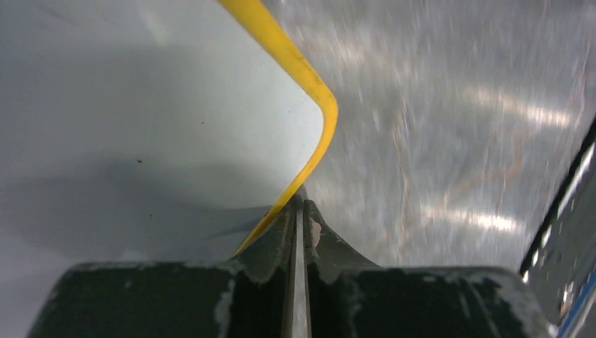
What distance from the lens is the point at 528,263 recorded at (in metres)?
0.20

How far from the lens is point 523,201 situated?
0.608ft

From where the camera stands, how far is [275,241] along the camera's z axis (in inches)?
3.76

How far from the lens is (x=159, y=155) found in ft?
0.44

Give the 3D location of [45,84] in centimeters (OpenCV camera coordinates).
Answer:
(-10.0, -3.3, 11.7)

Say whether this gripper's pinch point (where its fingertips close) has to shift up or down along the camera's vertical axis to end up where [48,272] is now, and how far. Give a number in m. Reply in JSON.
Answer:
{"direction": "down", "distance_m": 0.029}

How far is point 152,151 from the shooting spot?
0.440 feet

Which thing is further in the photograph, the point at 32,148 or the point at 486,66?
the point at 486,66

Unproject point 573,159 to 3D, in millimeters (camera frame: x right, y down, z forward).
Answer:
(165, -6, 184)

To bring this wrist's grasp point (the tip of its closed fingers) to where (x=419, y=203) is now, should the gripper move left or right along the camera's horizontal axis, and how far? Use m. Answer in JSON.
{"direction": "right", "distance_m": 0.067}

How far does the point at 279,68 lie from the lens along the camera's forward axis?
13.0 centimetres

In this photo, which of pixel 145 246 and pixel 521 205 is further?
pixel 521 205

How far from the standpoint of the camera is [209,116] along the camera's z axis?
132mm

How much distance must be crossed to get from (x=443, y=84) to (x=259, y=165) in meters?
0.10

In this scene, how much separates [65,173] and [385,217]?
15.5 centimetres

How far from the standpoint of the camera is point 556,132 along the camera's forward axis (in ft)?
0.57

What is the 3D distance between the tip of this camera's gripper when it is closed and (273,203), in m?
0.01

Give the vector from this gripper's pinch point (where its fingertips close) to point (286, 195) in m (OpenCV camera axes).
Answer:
(-0.006, -0.006, 0.003)

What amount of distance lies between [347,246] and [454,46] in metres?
0.12

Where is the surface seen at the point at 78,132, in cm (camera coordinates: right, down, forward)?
(-9.4, -1.6, 12.5)

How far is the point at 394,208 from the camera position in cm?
16.6

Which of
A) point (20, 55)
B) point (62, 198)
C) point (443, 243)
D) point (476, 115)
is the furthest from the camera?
point (443, 243)

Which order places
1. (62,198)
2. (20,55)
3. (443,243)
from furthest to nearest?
(443,243)
(62,198)
(20,55)

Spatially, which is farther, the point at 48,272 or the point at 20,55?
the point at 48,272

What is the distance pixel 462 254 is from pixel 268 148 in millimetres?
138

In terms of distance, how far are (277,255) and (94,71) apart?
0.10m
